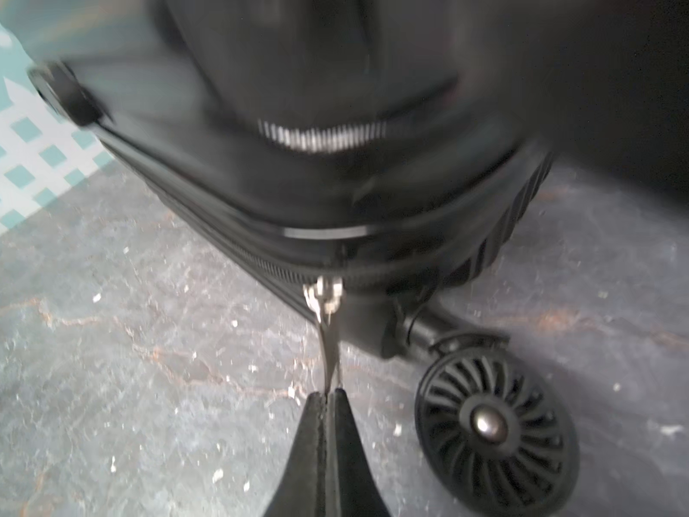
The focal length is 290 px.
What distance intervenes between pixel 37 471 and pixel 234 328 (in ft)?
0.492

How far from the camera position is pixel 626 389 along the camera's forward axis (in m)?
0.146

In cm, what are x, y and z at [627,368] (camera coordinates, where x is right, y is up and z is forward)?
(13.6, -5.0, 15.0)

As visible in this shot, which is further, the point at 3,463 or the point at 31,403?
the point at 31,403

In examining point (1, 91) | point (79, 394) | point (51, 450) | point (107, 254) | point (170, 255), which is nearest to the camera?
point (51, 450)

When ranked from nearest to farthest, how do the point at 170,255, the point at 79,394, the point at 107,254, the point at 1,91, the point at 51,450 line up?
the point at 51,450
the point at 79,394
the point at 170,255
the point at 107,254
the point at 1,91

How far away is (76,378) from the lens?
8.83 inches

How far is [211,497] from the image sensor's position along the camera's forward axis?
0.154m

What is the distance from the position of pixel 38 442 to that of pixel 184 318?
120 mm

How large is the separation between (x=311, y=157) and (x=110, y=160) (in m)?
0.714

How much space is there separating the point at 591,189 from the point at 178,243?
37.1 cm

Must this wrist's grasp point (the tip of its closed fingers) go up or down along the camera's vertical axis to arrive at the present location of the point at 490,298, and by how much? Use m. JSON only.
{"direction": "up", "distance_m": 0.026}

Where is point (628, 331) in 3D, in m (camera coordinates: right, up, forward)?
(0.146, -0.035, 0.160)

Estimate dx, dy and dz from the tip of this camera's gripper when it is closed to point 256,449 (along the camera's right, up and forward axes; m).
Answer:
(-0.045, -0.052, 0.068)

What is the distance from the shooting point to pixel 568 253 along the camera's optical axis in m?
0.194

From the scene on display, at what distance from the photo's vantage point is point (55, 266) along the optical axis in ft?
1.110

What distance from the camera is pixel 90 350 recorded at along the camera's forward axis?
0.786 feet

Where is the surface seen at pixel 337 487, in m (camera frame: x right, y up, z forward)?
(-0.002, -0.045, 0.063)

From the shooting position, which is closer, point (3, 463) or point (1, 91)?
point (3, 463)

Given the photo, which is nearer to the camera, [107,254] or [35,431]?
[35,431]

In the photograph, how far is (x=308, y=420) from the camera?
80 mm

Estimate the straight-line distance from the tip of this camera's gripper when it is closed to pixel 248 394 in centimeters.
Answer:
11.0

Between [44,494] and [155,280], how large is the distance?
15.7cm

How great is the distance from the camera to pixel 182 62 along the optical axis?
58mm

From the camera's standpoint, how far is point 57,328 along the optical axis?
265 mm

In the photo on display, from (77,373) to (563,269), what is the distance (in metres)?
0.367

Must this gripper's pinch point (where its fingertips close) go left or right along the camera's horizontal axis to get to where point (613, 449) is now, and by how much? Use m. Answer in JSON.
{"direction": "right", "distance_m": 0.120}
